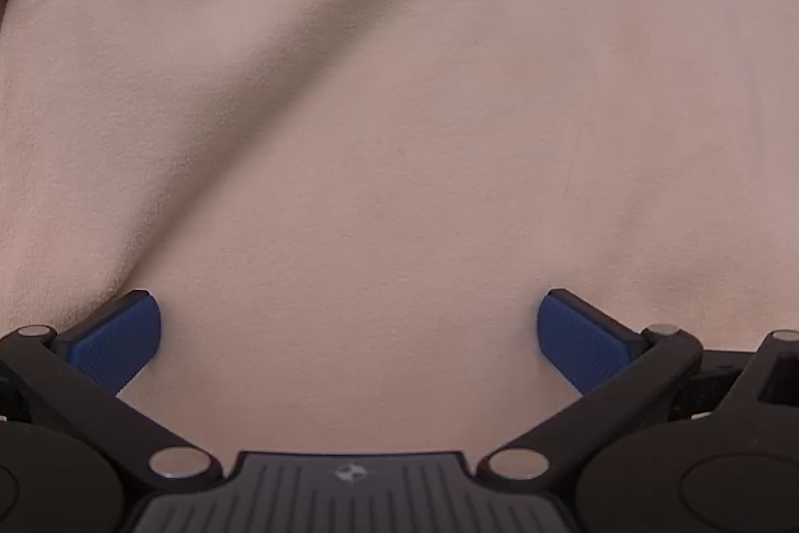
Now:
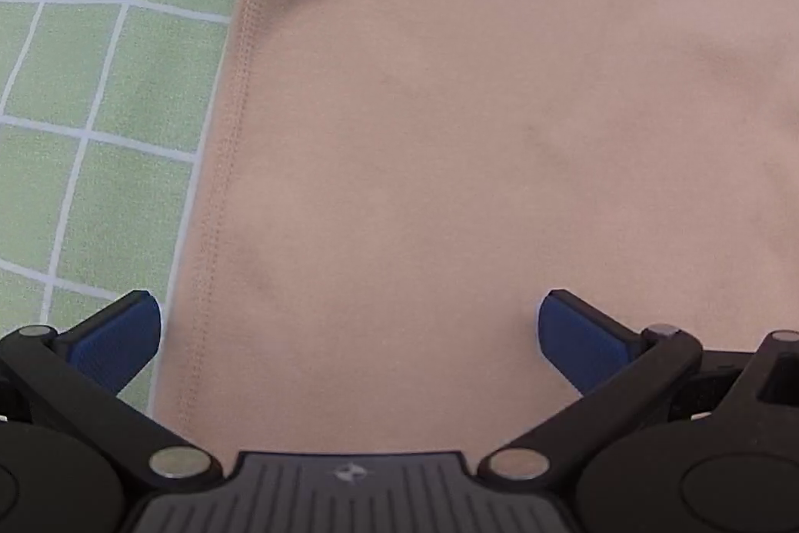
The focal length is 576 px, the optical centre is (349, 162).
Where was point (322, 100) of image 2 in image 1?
hidden
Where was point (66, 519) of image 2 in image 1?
on the gripper
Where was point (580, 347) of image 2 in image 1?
on the gripper
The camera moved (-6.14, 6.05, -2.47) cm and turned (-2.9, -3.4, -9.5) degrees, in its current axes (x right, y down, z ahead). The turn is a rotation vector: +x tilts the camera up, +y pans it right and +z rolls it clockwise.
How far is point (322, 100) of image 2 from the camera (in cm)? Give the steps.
Match in image 1: hidden, so can't triangulate
Depth by eye ≈ 18.1 cm
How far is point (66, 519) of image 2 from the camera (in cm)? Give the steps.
Match in image 1: it moves with the camera, so can't triangulate
Depth by eye ≈ 4.7 cm
